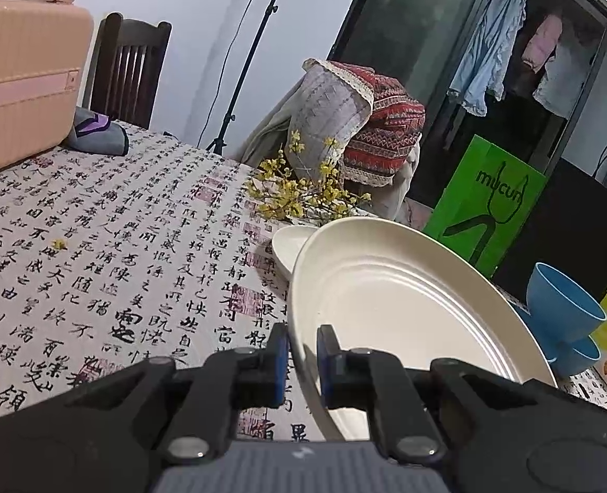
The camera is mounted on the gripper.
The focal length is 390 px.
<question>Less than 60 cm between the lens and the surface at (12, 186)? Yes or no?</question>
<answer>yes</answer>
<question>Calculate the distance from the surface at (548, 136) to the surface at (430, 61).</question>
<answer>172.8 cm</answer>
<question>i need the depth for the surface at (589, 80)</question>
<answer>197.4 cm</answer>
